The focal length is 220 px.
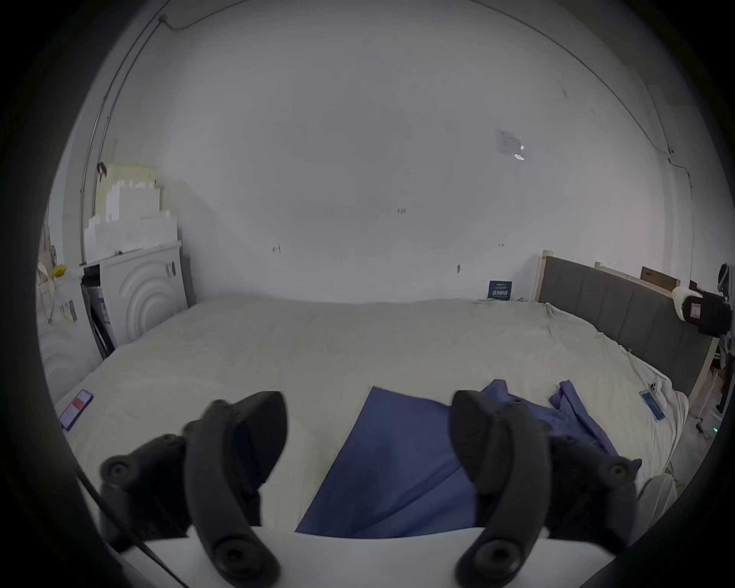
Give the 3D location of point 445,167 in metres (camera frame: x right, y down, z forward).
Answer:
(0.404, -0.666, 0.970)

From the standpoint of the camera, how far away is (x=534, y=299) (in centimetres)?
114.5

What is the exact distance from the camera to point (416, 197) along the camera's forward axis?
1.017 m

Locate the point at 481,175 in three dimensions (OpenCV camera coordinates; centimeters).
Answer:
(62.3, -65.7, 98.1)

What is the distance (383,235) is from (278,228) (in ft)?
1.794

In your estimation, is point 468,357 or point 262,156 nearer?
point 468,357

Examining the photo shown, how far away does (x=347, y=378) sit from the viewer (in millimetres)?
518

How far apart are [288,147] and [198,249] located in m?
0.798

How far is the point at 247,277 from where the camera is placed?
1107 millimetres

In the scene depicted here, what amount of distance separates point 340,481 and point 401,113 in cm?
140.6

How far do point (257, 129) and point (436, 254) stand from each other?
121.3 cm

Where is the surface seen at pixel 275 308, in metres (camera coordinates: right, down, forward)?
(-0.431, 0.065, 0.950)

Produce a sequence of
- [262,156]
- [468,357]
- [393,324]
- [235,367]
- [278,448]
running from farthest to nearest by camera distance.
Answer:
[262,156] → [393,324] → [468,357] → [235,367] → [278,448]

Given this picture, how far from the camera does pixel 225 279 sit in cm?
110.5

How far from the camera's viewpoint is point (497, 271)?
1.146m

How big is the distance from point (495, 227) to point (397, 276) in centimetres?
64.8

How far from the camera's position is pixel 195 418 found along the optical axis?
315 millimetres

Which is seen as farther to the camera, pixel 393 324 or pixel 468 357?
pixel 393 324

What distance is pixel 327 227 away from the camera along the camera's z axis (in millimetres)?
1049

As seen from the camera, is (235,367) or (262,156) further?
(262,156)

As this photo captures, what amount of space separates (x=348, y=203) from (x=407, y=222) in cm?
31.0

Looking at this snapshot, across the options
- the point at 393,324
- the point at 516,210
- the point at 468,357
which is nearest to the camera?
the point at 468,357

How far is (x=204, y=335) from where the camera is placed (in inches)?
24.87
